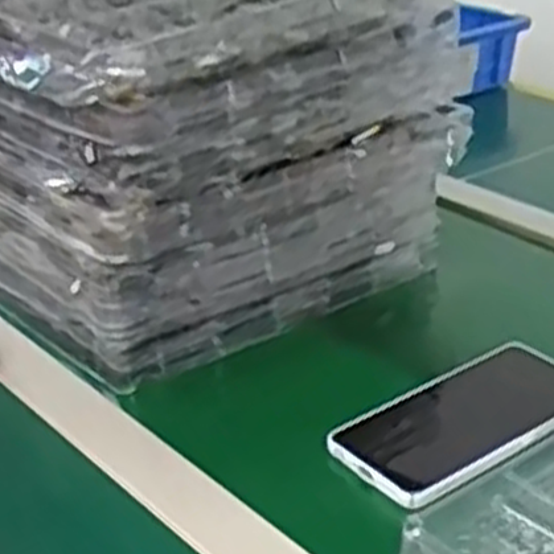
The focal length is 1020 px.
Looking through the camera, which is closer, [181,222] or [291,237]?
[181,222]

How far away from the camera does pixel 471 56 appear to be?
3.894 ft

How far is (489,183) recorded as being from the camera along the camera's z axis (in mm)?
997

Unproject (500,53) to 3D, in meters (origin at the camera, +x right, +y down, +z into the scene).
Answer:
(0.260, -0.257, 1.217)

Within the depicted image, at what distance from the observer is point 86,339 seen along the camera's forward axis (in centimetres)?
67.1

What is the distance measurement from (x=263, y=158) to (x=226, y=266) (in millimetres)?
75

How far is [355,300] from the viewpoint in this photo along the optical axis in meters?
0.772

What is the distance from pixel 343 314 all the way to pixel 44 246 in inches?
8.69

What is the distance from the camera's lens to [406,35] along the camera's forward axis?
744mm

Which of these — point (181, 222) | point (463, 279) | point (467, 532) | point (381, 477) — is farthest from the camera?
point (463, 279)

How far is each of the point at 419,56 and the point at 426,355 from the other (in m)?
0.227

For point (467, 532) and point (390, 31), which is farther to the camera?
point (390, 31)

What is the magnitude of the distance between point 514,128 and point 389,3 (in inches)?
22.40

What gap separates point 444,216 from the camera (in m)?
0.804

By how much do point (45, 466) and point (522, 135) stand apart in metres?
0.846

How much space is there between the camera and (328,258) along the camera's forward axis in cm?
74.7

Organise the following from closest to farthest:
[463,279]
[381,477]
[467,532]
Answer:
[467,532], [381,477], [463,279]

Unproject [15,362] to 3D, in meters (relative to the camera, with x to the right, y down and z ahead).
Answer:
(-0.165, 0.055, 0.651)

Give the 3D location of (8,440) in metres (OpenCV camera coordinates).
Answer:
(-0.161, 0.098, 0.611)

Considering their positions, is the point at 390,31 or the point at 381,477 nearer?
the point at 381,477

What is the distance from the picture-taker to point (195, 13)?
0.727 m

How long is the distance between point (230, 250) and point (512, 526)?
280 mm

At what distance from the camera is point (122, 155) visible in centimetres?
62.0
